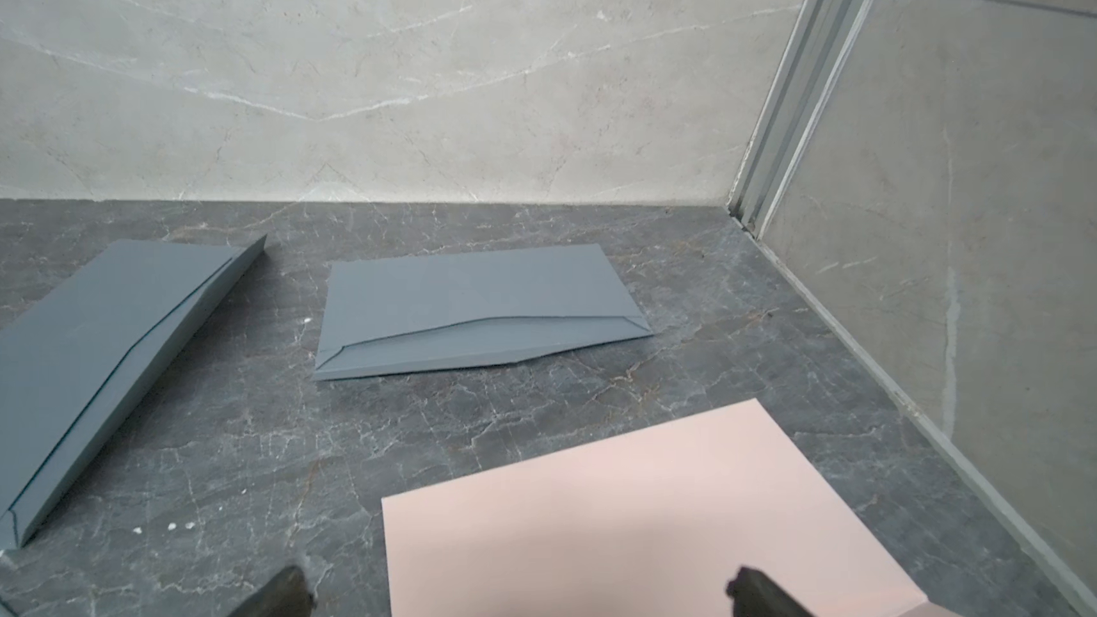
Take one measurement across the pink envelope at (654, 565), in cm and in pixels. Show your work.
Real size ≈ 22.6 cm
Edge pixels: (389, 576), (891, 556)
Size in the image = √((891 − 389)² + (576 − 556)²) = 502 px
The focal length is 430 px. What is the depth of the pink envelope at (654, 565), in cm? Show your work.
Distance = focal length × real size ÷ size in the image = 430 × 22.6 ÷ 502 = 19.4 cm
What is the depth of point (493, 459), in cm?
22.0
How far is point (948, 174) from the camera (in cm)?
31.6
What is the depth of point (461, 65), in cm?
37.4
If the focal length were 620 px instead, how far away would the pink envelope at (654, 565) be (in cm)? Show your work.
Distance = focal length × real size ÷ size in the image = 620 × 22.6 ÷ 502 = 27.9 cm
